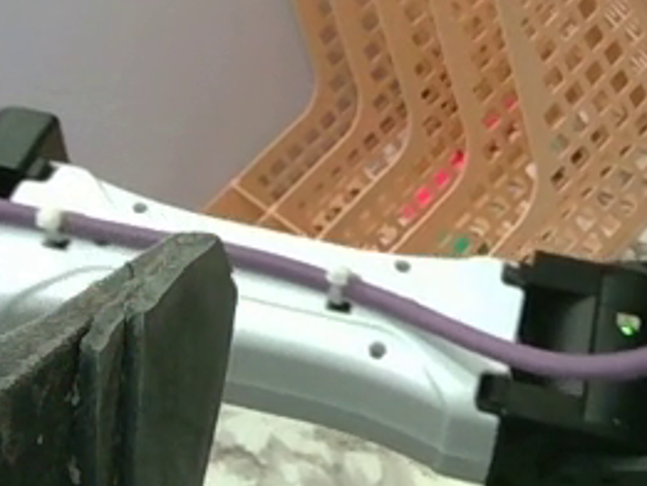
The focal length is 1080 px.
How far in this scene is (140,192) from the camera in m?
0.929

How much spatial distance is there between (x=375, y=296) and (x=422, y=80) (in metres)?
0.521

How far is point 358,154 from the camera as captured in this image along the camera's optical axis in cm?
94.6

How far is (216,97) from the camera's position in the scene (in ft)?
3.087

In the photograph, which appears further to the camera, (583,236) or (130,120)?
(130,120)

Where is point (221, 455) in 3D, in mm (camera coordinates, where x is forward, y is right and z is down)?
(874, -73, 160)

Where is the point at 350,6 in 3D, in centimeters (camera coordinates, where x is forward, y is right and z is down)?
(86.4, 2.3, -19.1)

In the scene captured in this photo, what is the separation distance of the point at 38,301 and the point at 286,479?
0.470 meters

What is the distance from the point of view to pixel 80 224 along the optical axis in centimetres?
37.8

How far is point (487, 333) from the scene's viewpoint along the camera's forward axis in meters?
0.343

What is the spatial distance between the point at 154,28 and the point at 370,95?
183mm

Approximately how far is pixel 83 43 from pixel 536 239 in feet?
1.300

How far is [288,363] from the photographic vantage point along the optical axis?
0.361 metres

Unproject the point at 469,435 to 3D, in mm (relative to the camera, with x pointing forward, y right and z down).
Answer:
(348, 47, 61)

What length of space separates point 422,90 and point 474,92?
0.105 m

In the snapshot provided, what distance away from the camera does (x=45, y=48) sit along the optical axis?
0.858m

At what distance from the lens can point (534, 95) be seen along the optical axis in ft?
2.202

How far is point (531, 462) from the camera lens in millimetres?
346

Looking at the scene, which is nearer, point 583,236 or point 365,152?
point 583,236
